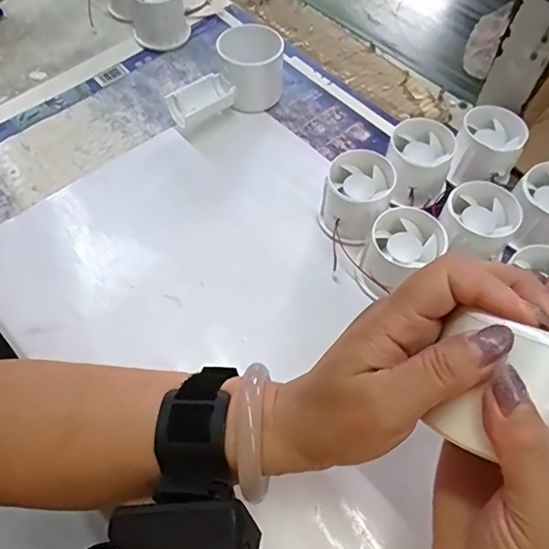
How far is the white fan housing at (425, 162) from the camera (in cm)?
40.1
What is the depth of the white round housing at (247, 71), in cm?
45.9
